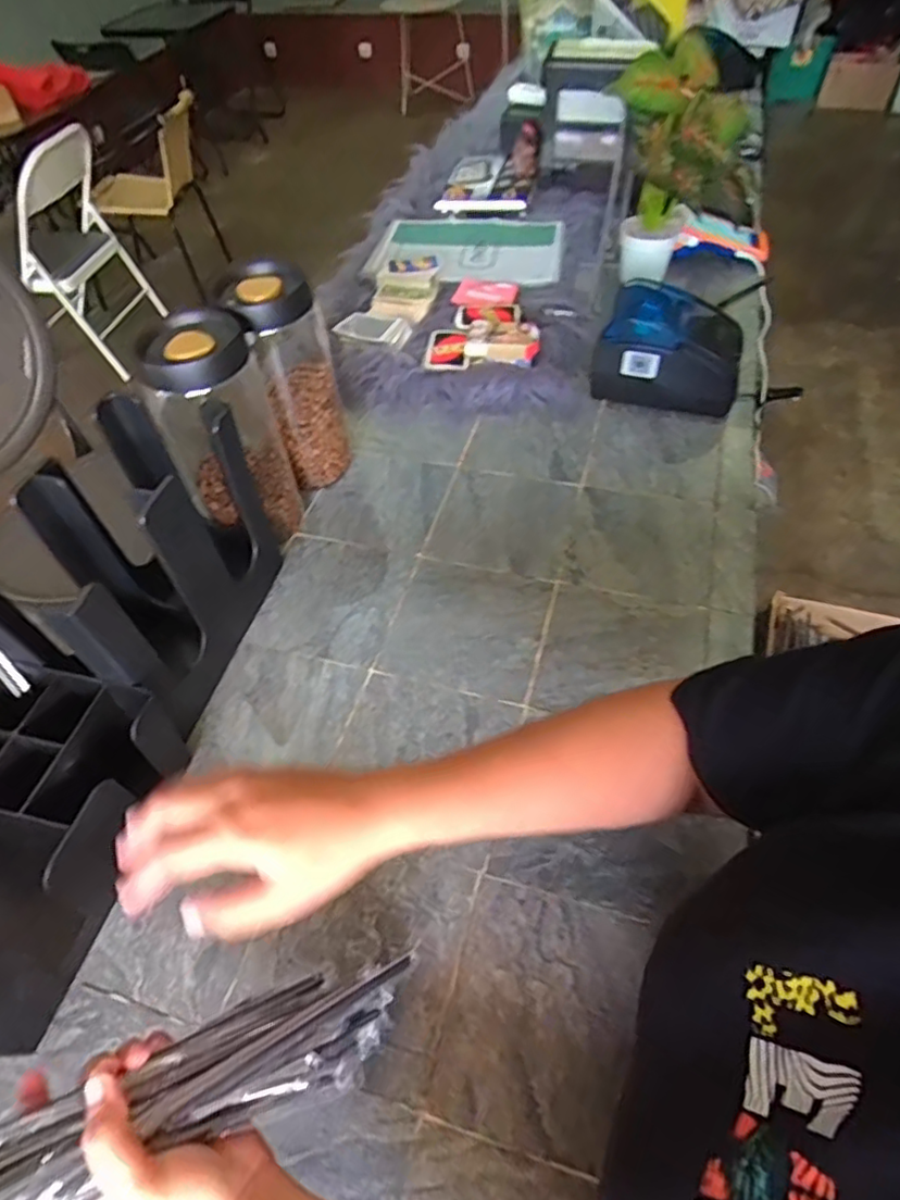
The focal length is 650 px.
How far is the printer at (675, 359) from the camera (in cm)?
81.2
